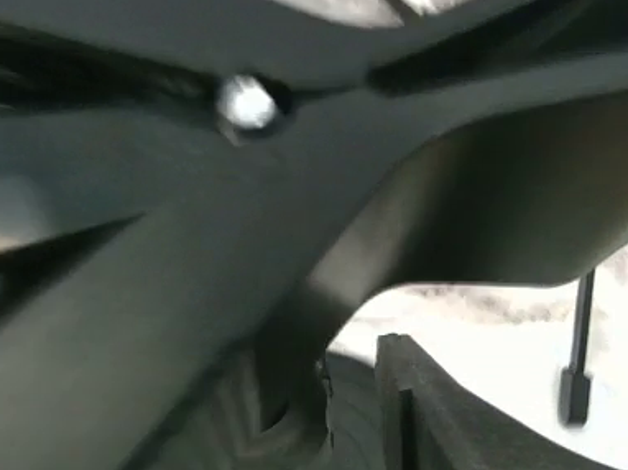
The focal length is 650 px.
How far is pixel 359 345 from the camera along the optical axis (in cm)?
27.3

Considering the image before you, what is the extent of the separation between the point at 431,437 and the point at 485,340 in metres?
0.198

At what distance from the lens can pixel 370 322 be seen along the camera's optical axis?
0.910 feet

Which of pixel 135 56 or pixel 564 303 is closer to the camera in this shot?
pixel 135 56

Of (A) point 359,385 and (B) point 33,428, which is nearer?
(B) point 33,428

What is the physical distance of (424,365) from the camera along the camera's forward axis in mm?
118

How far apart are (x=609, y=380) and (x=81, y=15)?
264mm

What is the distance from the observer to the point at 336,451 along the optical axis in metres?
0.238

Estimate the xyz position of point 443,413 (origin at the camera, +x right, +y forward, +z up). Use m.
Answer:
(0.019, 0.093, -0.026)

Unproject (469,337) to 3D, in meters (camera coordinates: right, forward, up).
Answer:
(0.066, 0.273, -0.044)

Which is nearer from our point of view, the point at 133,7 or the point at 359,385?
the point at 133,7

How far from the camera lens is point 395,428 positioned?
0.391ft

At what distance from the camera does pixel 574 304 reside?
278 mm

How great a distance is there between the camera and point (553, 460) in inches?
2.93

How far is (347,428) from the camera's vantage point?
24.2cm

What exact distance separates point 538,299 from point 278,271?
0.823 ft

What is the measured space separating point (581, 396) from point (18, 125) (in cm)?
24.4

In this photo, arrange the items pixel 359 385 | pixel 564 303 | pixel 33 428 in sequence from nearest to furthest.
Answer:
1. pixel 33 428
2. pixel 359 385
3. pixel 564 303

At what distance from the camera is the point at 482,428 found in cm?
8.8

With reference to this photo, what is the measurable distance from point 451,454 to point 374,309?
0.203 metres

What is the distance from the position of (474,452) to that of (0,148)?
2.43 inches

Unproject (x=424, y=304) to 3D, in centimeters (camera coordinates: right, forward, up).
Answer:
(4.9, 28.1, -3.1)

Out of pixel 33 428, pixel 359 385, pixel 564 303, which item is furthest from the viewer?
pixel 564 303
